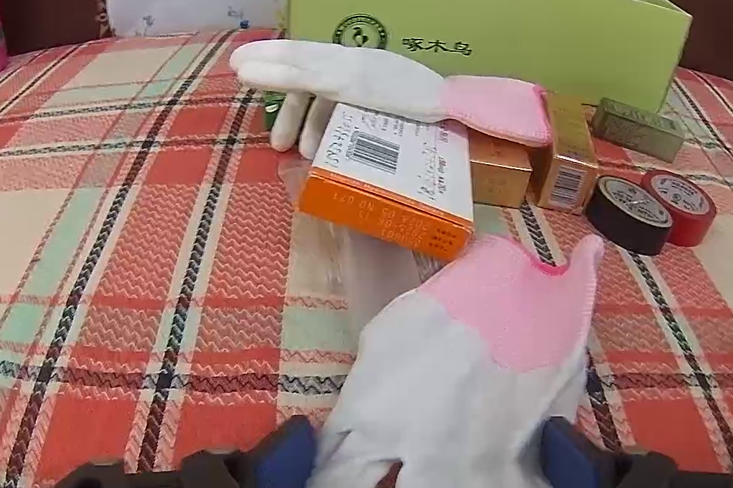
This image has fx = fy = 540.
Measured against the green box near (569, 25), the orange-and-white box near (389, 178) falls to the left in the image.
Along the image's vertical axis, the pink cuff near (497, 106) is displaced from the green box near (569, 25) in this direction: down.
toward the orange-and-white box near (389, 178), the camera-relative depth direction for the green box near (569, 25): closer
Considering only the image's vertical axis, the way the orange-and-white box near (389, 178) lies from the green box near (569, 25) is down.
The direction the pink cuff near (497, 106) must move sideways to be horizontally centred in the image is left.
